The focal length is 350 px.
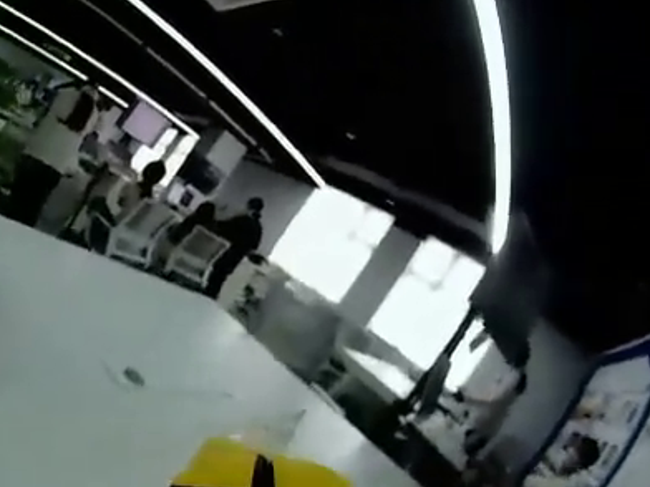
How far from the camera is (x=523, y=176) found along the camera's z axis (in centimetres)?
286.3

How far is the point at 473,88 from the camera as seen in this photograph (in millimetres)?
2408

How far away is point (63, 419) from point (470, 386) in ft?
15.15

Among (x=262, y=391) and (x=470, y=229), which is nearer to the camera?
(x=262, y=391)

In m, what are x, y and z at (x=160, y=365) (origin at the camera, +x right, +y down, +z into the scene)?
(-0.311, 0.229, 0.587)

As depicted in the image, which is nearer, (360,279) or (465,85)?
(465,85)

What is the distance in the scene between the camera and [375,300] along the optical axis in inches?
200.13

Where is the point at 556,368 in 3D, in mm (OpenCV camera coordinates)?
(3139, 1466, 3695)

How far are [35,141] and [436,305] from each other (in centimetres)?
490.9

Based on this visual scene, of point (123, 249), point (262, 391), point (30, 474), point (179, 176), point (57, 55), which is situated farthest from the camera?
point (57, 55)

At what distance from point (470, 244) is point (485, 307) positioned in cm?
420.4

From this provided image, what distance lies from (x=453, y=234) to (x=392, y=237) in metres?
0.96

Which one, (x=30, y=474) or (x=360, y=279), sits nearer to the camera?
(x=30, y=474)

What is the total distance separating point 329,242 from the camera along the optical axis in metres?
5.69

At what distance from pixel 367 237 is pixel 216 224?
108.50 inches

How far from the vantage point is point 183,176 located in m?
3.52

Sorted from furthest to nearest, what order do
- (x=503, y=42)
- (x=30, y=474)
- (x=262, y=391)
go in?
(x=503, y=42)
(x=262, y=391)
(x=30, y=474)

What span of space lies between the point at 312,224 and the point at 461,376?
132.46 inches

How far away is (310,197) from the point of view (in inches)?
241.72

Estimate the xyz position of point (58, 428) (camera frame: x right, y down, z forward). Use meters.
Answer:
(-0.294, 0.203, 0.269)

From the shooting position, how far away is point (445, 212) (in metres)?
4.47

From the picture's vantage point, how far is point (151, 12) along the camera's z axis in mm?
2773

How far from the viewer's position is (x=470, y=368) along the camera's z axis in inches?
162.51
